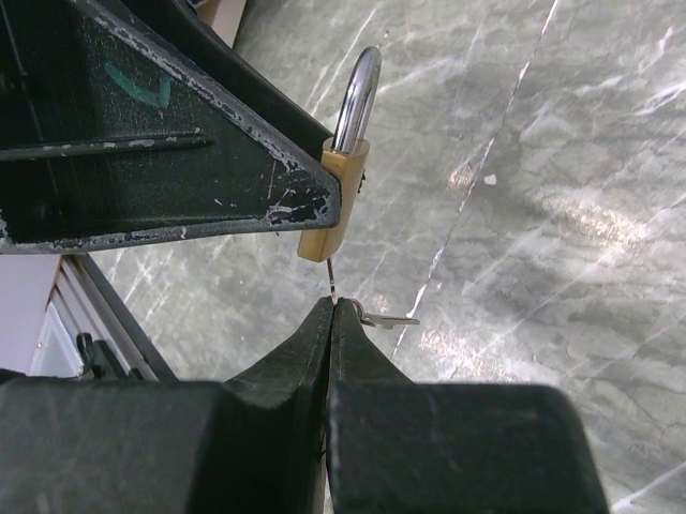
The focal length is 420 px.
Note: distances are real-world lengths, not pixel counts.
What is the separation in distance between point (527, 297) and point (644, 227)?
0.181 ft

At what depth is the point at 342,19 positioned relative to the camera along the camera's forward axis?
11.79 inches

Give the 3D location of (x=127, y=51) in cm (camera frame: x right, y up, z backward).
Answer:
(-5.2, 4.7, -9.6)

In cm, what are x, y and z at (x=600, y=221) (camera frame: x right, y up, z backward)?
(10.9, 1.5, -18.2)

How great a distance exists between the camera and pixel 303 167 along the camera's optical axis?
0.103 metres

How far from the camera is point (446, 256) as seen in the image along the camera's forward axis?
8.90 inches

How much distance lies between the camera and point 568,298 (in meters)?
0.186

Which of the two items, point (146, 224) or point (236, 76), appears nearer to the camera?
point (146, 224)

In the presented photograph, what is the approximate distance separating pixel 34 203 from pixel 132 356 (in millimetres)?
399

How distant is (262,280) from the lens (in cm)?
32.1

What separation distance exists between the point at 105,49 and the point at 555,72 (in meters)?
0.192

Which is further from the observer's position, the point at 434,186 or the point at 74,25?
the point at 434,186

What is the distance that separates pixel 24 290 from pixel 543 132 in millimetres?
691

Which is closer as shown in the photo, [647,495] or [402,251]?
[647,495]

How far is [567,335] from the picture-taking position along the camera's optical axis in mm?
185

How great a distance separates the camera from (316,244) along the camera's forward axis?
0.117m

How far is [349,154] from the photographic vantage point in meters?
0.109

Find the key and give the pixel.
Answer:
(333, 281)
